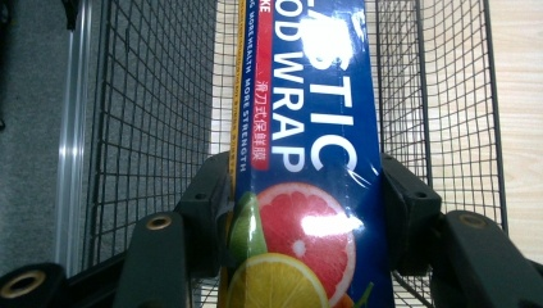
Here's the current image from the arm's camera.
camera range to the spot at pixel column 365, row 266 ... 8 cm
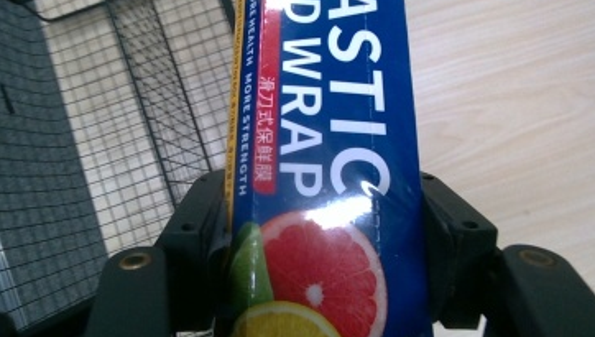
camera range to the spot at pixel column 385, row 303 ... 8 cm
